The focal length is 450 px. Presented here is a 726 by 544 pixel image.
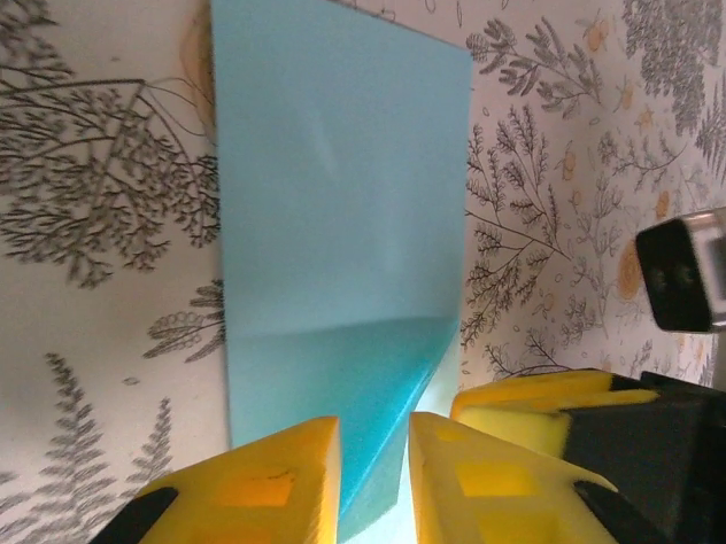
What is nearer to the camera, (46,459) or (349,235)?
(46,459)

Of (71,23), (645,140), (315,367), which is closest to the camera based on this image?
(71,23)

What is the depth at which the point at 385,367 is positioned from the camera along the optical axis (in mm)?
160

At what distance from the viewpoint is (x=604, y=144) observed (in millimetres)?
235

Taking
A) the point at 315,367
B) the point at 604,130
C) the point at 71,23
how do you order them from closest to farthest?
the point at 71,23 → the point at 315,367 → the point at 604,130

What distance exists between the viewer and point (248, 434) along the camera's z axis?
5.14 inches

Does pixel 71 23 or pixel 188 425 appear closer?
pixel 71 23

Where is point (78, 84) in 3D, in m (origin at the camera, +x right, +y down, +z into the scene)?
(-0.060, -0.040, 0.094)

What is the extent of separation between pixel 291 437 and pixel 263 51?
96 millimetres

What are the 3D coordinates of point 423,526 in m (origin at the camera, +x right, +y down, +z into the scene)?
(0.010, 0.041, 0.071)

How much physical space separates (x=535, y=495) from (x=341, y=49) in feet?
0.40

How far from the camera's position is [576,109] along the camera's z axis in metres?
0.21

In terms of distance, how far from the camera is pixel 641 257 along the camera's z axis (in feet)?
0.60

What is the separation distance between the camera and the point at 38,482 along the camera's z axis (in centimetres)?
10.0

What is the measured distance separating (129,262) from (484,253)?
0.435ft

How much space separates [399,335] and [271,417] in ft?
0.17

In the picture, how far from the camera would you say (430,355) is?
174 mm

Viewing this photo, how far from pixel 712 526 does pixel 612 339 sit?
16.4 centimetres

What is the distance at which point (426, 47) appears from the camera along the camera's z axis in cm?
15.0

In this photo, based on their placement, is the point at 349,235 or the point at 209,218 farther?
the point at 349,235

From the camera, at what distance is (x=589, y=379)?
173mm

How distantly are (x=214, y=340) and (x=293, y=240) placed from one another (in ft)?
0.12

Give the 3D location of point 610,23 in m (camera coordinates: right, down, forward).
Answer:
(0.124, -0.125, 0.222)
